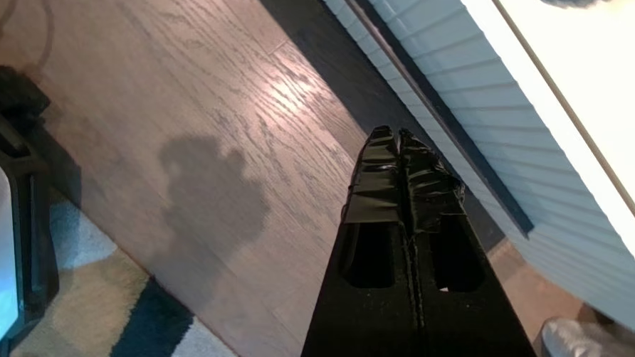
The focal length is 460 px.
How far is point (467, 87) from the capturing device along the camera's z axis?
1.258ft

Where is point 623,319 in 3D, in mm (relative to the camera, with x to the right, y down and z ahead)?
(331, 153, 470)

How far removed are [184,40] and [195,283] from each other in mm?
363

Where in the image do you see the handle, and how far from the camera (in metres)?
(422,90), 0.449 metres

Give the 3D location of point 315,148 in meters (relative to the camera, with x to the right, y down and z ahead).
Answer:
(-0.002, -0.047, 0.716)

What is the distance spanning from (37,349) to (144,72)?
433mm

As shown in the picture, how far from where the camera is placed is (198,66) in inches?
26.88

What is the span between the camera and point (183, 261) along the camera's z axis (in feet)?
2.35

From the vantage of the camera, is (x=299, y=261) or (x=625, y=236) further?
(x=299, y=261)

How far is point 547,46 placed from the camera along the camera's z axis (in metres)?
0.30

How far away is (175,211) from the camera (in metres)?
0.70

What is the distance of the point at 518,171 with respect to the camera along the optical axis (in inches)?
16.26

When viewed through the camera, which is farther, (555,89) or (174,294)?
(174,294)

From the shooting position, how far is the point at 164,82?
0.68m

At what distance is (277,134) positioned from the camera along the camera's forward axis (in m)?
0.71

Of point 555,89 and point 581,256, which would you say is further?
point 581,256

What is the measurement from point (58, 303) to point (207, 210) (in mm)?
249

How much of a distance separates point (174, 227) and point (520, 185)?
1.636ft
